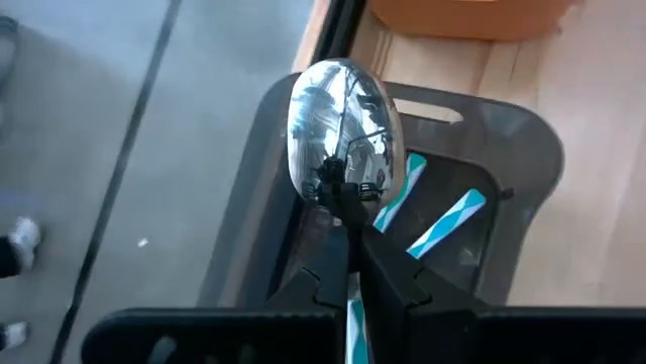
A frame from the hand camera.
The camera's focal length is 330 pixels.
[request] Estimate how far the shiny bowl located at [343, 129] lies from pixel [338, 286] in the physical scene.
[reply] ~0.049 meters
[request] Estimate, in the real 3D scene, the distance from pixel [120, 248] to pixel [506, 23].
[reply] ~1.639 meters
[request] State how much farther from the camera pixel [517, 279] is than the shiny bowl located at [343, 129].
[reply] ~0.090 meters
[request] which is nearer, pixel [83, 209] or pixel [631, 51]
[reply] pixel [631, 51]
